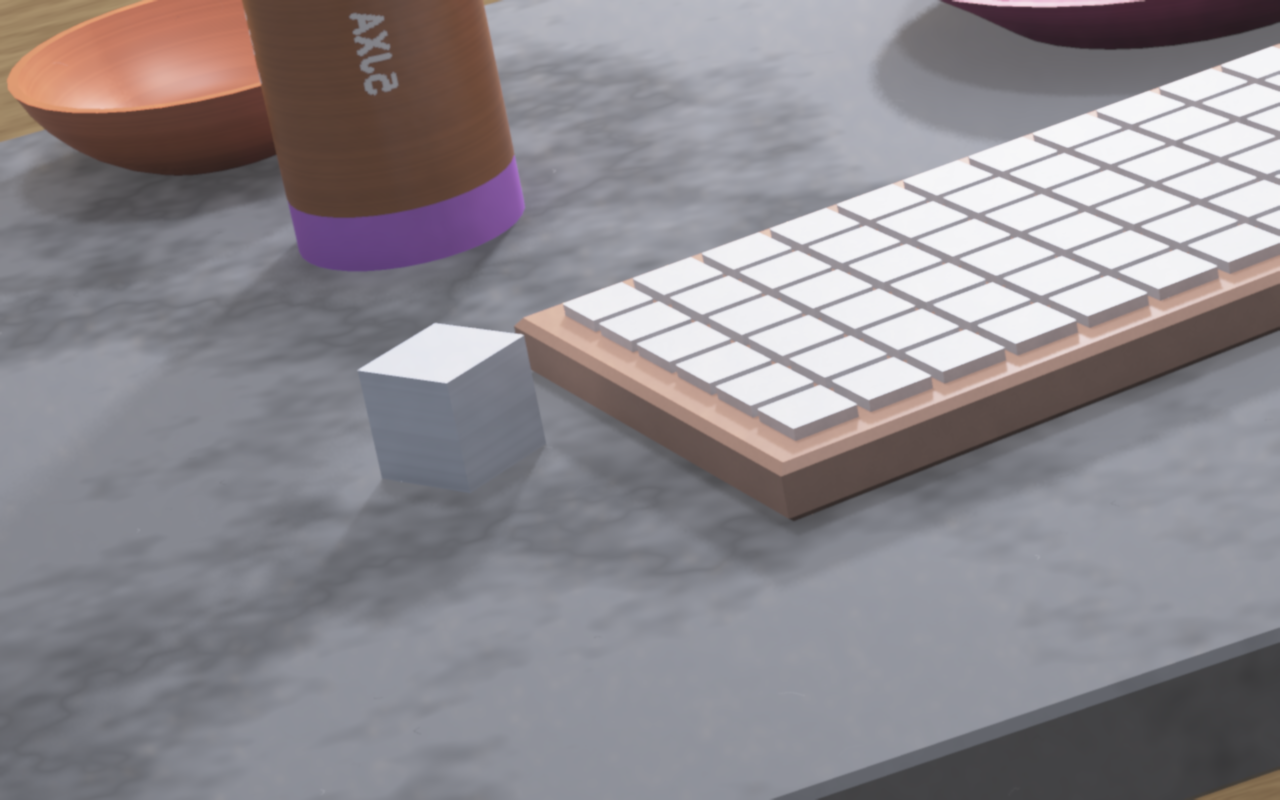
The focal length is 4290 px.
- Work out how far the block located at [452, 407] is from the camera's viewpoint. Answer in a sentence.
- I'd estimate 95.4 centimetres.
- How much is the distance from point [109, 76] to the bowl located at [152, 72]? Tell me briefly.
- Looks like 1.4 centimetres.
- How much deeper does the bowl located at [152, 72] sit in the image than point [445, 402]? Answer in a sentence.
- It's 30.5 centimetres farther away.
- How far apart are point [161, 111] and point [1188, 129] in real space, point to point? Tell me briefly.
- Somewhere around 29.2 centimetres.
